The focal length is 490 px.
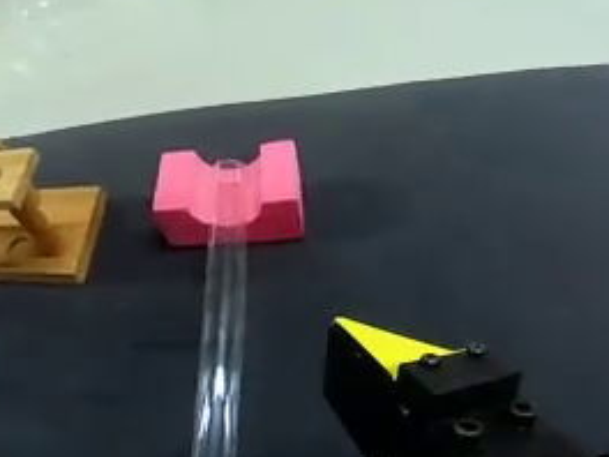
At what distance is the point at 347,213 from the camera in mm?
287

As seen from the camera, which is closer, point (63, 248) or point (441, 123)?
point (63, 248)

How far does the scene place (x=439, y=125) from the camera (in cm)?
32.1

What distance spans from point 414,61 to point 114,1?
151.7 cm

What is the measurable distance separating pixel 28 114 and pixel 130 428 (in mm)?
1804

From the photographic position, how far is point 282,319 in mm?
252

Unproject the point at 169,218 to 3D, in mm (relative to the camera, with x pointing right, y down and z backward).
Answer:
(-73, -5, -258)

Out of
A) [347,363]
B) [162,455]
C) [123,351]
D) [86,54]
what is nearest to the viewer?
[347,363]

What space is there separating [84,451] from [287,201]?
16.5 cm

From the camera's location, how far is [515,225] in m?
0.27

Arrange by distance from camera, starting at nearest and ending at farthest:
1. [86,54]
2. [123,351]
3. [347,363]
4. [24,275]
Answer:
[347,363], [123,351], [24,275], [86,54]

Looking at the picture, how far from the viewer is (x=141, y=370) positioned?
9.36 inches

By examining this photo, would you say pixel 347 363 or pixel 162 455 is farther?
pixel 162 455

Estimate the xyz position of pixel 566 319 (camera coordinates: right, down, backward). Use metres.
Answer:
(0.146, 0.053, -0.236)

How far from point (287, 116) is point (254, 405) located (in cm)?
19.8

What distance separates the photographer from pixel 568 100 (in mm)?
325

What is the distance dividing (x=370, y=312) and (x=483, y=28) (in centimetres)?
183.3

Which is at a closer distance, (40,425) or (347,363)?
(347,363)

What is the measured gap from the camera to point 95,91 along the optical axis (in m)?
1.68

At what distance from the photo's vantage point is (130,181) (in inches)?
12.43

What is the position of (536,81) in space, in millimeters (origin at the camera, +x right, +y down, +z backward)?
(187, -101, -337)

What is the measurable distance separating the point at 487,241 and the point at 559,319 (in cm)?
6.3

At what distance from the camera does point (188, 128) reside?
0.34 m
